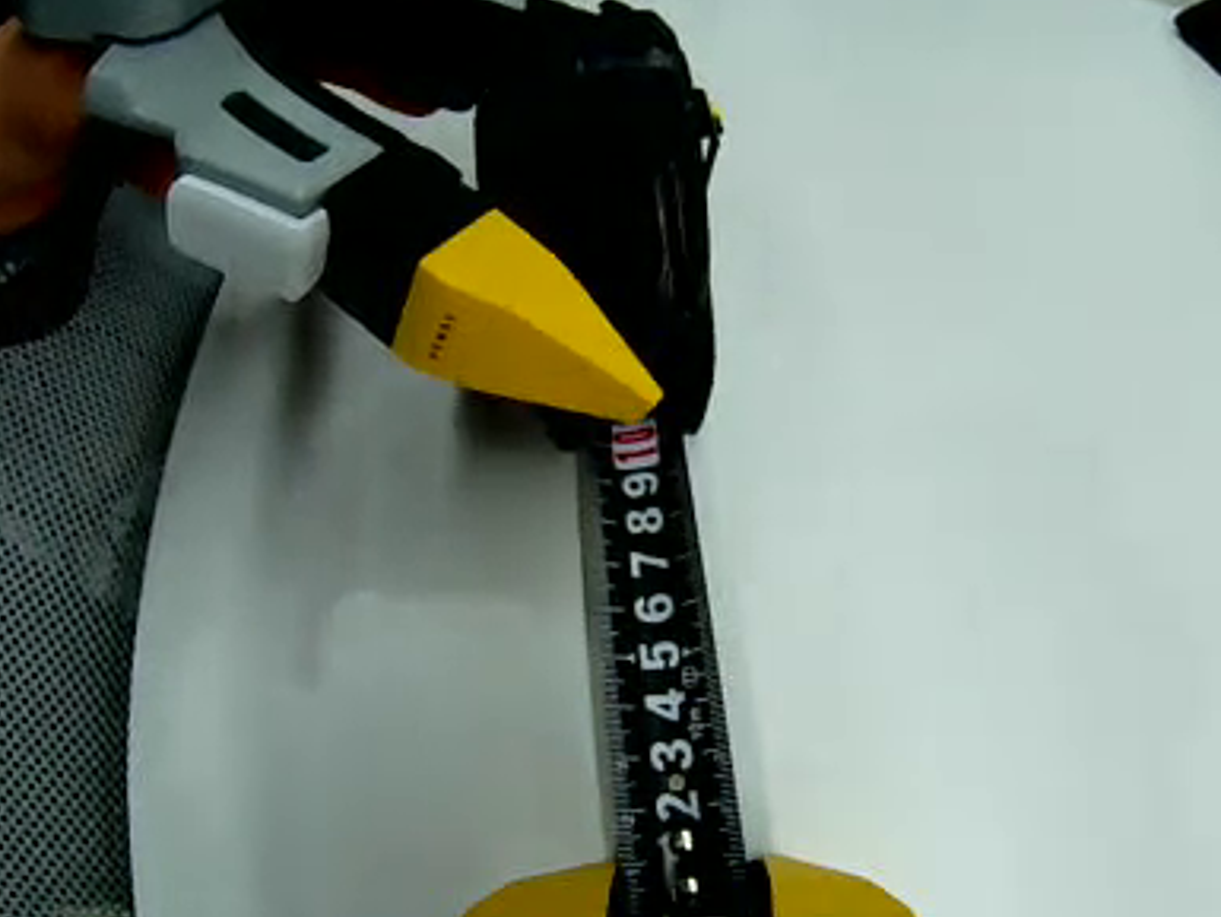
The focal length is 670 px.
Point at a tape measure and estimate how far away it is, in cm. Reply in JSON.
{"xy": [677, 839], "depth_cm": 10.5}
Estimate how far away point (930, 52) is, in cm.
24.7
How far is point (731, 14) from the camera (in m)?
0.273
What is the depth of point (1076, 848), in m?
0.117
